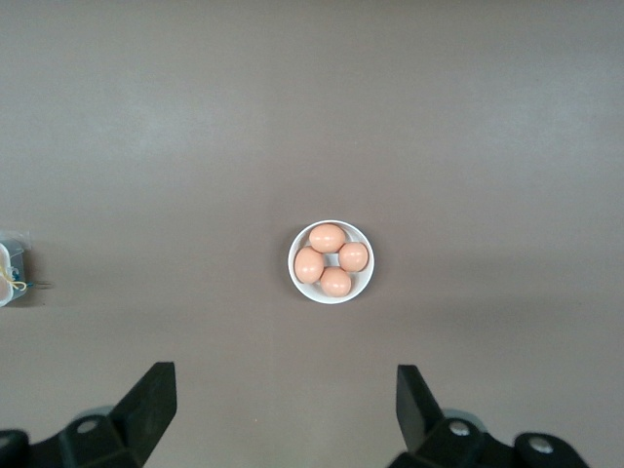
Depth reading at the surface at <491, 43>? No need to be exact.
About 52 cm.
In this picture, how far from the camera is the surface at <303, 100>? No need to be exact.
About 53 cm.
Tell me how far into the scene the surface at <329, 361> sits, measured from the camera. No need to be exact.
About 60 cm.
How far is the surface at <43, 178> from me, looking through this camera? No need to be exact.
About 56 cm.
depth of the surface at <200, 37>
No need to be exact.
About 52 cm.
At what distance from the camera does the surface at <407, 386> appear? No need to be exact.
About 13 cm.
